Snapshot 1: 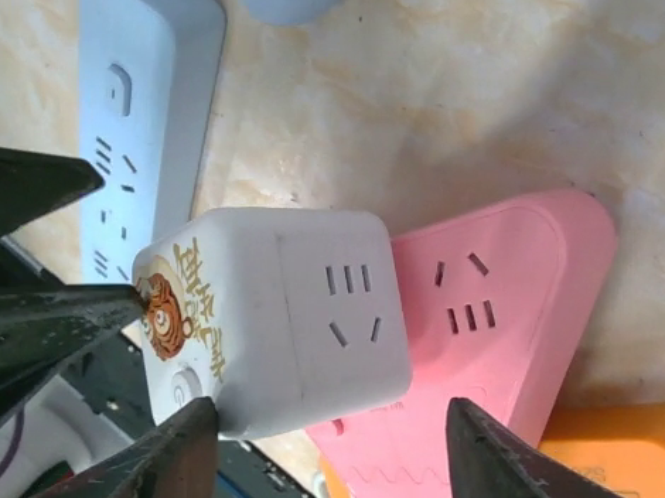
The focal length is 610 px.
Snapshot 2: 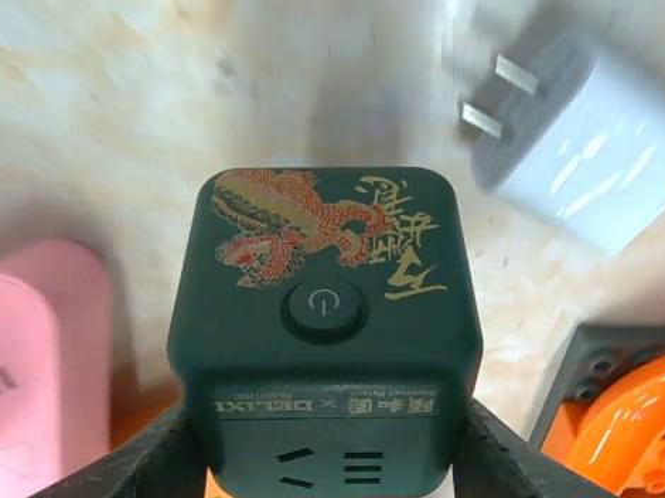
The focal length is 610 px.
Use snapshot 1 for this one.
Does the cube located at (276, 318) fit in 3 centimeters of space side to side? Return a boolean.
false
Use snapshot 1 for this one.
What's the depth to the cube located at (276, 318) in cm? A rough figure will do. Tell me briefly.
Around 15 centimeters.
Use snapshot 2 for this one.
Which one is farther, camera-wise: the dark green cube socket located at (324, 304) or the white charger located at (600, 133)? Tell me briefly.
Farther: the white charger
